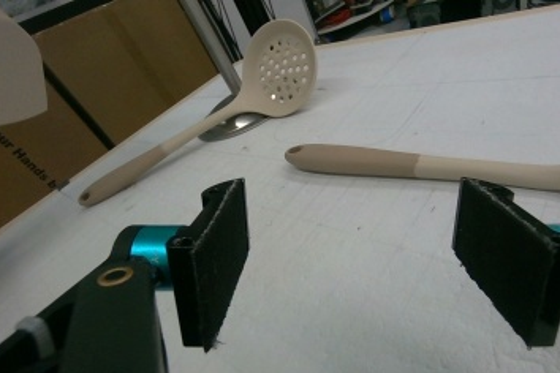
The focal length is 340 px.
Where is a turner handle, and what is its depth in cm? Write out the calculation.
Location: (124, 176)
Opposite edges: (79, 202), (238, 111)
Span in pixels = sqrt((238 - 79)^2 + (202 - 111)^2) = 183 px
Actual span ≈ 21.4 cm
Distance from the camera = focal length * actual span / span in pixels = 340 * 21.4 / 183 = 39.8 cm
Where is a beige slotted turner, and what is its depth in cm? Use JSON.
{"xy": [280, 57], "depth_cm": 38.4}
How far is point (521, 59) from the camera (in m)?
0.282
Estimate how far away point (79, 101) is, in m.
1.649
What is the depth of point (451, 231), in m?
0.181
